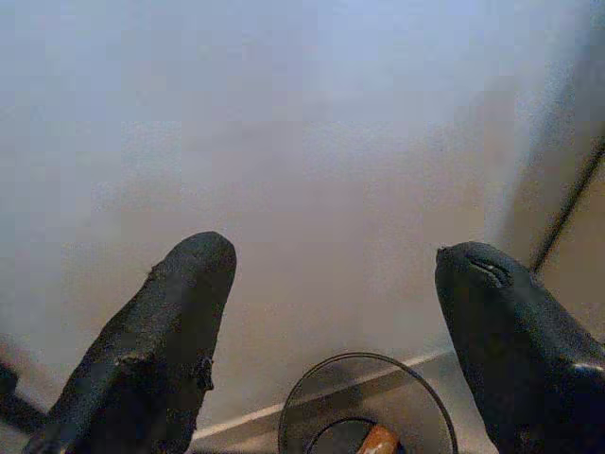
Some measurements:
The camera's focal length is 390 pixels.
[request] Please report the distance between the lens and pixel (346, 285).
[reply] It's about 53.7 cm away.
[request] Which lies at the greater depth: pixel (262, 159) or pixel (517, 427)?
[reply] That's pixel (262, 159).
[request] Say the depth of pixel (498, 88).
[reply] Roughly 38.2 cm.
